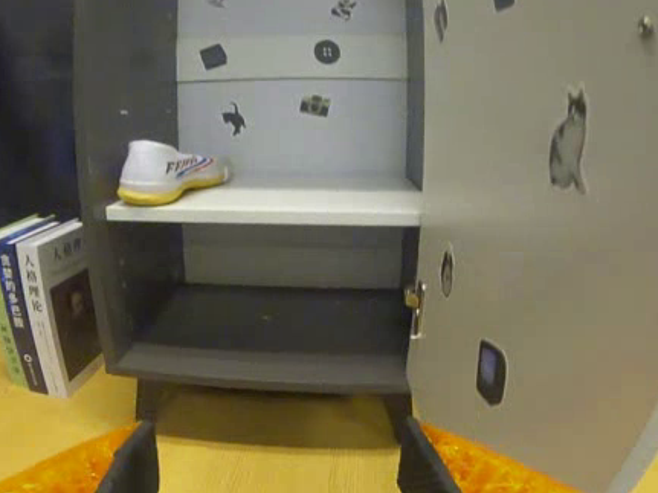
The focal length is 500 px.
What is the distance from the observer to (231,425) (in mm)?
532

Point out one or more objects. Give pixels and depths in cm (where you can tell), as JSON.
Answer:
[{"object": "shoe cabinet", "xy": [103, 64], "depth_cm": 43.9}, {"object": "cabinet door", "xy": [577, 95]}]

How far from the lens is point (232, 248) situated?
29.15 inches

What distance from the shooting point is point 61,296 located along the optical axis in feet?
1.827

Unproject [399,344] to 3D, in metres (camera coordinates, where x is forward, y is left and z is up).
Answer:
(0.551, -0.080, -0.126)

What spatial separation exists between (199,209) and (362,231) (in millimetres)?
324

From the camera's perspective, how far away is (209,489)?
430 mm

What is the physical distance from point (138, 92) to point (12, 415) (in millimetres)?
489

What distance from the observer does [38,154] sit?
2.437ft

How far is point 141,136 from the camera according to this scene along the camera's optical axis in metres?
0.552

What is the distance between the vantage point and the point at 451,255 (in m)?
0.360

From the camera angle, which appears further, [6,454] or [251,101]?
[251,101]

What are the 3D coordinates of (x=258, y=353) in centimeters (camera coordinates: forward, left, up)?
(52.4, 7.4, -13.2)

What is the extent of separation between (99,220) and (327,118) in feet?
1.233

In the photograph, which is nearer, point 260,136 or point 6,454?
point 6,454

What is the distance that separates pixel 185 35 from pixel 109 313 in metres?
0.475

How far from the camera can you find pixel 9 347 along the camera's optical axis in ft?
1.784

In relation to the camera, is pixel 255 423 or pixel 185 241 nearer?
pixel 255 423
